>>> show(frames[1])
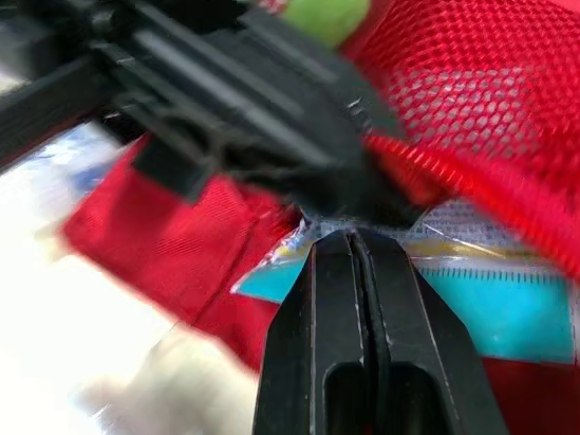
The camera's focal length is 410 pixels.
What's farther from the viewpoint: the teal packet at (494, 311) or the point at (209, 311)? The point at (209, 311)
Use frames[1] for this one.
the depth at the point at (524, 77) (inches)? Roughly 4.4 inches
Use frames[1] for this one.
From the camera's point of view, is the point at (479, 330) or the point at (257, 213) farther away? The point at (257, 213)
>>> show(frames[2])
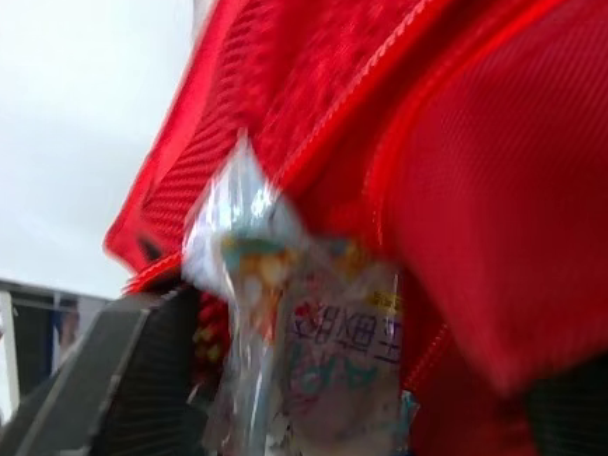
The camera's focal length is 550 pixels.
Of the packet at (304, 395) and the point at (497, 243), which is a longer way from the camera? The packet at (304, 395)
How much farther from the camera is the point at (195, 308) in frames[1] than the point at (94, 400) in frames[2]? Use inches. 2.3 inches
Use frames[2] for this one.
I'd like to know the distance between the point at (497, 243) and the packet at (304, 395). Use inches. Roughly 1.7 inches
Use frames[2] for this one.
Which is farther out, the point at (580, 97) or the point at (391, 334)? The point at (391, 334)
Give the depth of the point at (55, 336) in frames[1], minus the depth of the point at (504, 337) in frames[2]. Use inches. 2.2 inches
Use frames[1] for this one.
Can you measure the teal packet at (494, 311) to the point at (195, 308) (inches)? Roughly 3.1 inches
